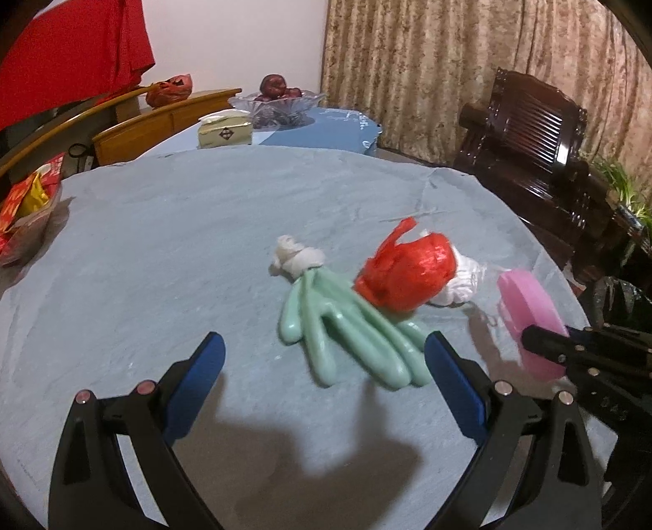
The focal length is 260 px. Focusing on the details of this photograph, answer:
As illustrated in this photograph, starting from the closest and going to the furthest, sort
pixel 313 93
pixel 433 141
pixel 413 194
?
pixel 413 194, pixel 313 93, pixel 433 141

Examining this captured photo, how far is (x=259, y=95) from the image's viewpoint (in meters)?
0.58

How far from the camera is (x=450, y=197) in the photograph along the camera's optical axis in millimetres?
348

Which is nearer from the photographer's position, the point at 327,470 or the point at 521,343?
the point at 327,470

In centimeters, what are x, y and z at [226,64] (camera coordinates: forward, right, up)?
(126.7, -67.9, 137.8)

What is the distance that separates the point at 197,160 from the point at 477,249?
0.48 meters

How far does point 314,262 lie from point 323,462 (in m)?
0.14

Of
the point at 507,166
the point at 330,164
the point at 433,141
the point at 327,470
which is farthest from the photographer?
the point at 433,141

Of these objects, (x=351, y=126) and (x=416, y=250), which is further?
(x=351, y=126)

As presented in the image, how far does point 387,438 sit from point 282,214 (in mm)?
250

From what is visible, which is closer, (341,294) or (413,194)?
(341,294)

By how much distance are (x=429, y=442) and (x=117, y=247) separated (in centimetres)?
36.9

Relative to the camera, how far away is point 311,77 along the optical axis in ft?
6.32

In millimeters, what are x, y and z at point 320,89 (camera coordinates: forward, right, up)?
(2092, -50, 1718)

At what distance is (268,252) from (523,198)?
1.23 metres

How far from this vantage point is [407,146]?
6.487ft

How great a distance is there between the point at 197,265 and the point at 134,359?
0.11 meters

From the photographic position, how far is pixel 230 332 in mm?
179

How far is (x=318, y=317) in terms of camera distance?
16.6 centimetres

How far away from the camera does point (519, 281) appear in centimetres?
14.7

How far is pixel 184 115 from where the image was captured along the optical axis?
0.95m

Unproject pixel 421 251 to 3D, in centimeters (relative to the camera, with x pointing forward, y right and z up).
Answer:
(15.0, 5.9, 0.8)

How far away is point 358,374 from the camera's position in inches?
6.33
